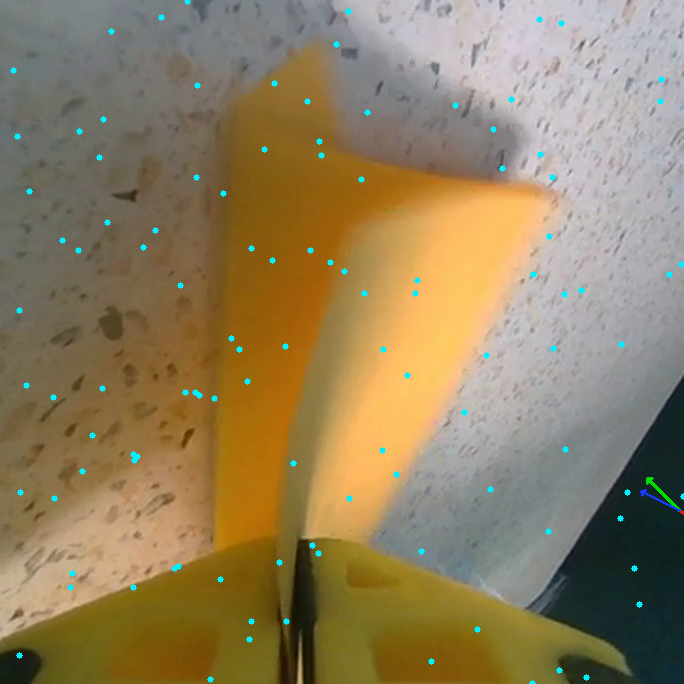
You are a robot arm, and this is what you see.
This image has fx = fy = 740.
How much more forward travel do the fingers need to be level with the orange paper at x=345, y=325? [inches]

1.5 in.

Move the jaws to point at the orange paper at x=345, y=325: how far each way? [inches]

0.3 in right, 0.6 in up.

